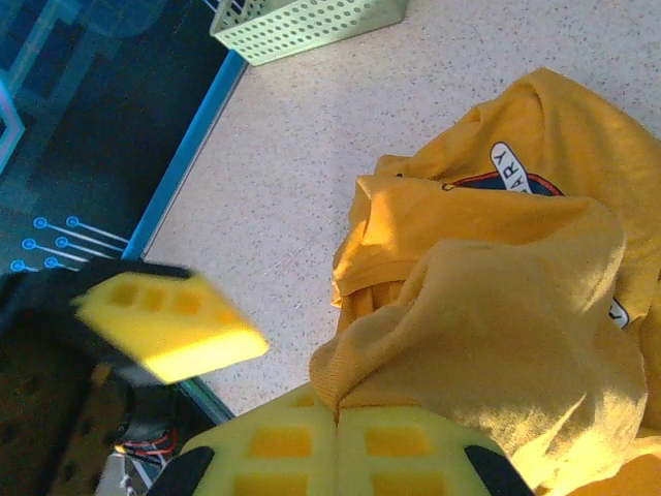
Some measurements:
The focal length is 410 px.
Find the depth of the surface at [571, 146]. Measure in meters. 0.273 m
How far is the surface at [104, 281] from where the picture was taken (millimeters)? 145 mm
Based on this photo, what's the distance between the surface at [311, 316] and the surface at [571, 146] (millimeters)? 280 mm
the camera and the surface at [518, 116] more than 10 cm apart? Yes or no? yes
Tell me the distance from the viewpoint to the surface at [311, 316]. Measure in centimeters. 43.0 cm
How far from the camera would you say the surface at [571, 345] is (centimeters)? 11.1 cm
